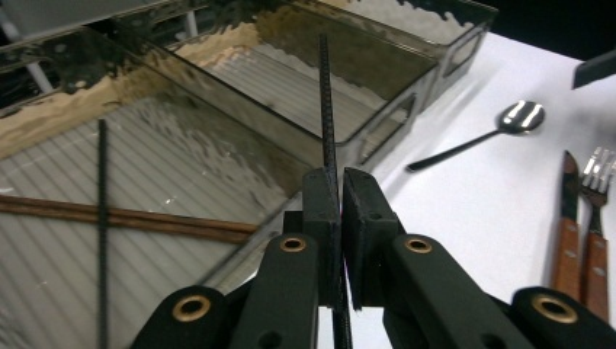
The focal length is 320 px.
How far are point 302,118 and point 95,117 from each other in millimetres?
200

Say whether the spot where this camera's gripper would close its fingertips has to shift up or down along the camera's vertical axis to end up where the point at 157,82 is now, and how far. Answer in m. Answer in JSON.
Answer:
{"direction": "up", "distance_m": 0.078}

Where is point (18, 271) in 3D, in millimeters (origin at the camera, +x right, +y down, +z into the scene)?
(-185, 61, 199)

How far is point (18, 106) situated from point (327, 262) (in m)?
0.316

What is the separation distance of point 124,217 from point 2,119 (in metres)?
0.145

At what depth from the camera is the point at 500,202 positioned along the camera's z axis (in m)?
0.266

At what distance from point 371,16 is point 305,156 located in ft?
1.165

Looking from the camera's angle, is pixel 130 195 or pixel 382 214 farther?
pixel 130 195

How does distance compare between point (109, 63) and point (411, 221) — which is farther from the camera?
point (109, 63)

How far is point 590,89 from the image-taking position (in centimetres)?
39.9

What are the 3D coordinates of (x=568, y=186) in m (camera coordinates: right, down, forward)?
(0.230, 0.011, 0.276)

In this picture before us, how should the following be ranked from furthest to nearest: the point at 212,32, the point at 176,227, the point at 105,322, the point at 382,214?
1. the point at 212,32
2. the point at 176,227
3. the point at 105,322
4. the point at 382,214

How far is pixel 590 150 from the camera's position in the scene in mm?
321

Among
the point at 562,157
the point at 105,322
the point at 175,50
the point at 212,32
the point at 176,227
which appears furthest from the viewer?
the point at 212,32

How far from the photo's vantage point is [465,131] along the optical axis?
12.88 inches

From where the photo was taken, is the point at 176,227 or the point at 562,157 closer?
the point at 176,227

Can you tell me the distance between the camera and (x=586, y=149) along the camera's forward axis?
0.321 metres

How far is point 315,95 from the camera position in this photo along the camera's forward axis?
35.0cm

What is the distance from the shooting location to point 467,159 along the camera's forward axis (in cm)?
29.9

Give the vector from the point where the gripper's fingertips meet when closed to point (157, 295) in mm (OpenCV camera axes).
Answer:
(-103, 68, 82)

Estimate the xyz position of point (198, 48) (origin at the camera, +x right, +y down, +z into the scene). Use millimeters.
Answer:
(-130, -149, 371)

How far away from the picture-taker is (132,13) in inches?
11.82

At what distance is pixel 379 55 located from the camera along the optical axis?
311mm

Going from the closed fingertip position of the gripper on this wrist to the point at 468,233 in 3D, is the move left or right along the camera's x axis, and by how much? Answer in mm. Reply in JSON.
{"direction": "right", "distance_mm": 115}

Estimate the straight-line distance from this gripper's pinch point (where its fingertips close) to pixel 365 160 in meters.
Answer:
0.136

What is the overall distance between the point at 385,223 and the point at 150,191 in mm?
223

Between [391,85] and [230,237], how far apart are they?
0.728ft
